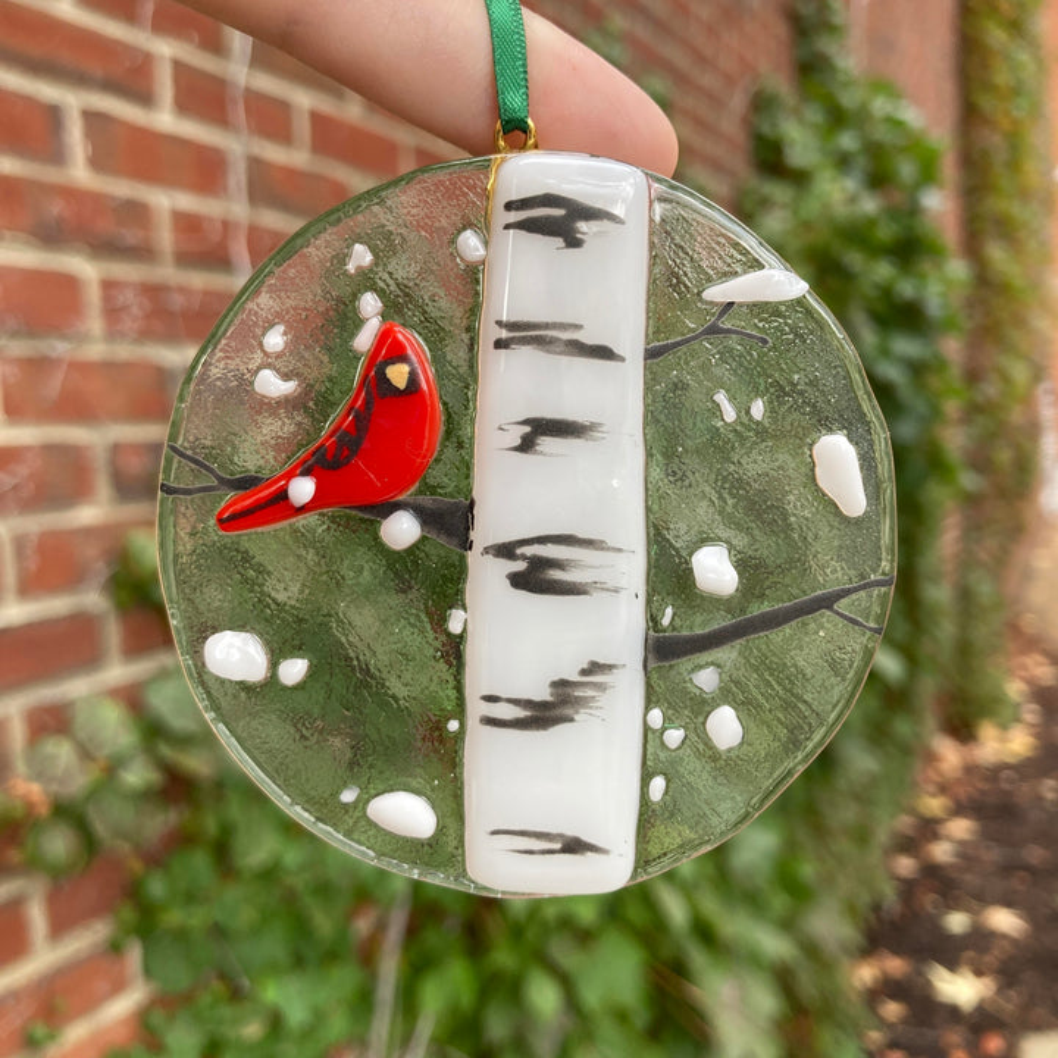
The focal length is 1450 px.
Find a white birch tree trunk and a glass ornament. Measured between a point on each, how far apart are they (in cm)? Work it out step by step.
White birch tree trunk: at (559, 529), depth ≈ 18.1 cm
Glass ornament: at (529, 528), depth ≈ 18.1 cm
Offset in the image plane ≈ 0.4 cm
Depth offset = 18.1 − 18.1 = 0.0 cm
Distance = √(offset in the image plane² + depth offset²) = √(0.4² + 0.0²) = 0.4 cm
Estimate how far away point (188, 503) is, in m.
0.181
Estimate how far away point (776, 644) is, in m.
0.187
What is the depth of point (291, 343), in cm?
18.0
